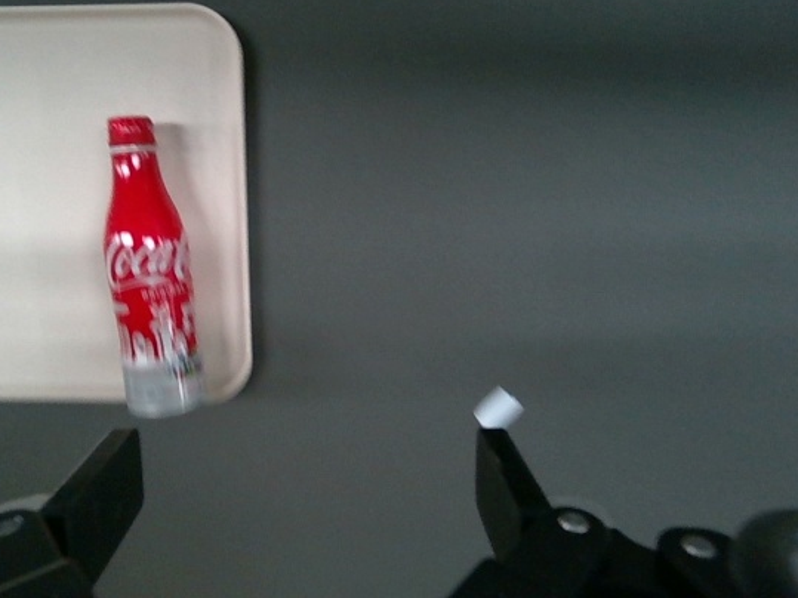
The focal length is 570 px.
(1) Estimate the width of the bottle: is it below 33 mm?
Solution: no
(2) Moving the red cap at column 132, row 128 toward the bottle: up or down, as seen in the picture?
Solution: down
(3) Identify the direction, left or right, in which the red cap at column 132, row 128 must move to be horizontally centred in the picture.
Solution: right
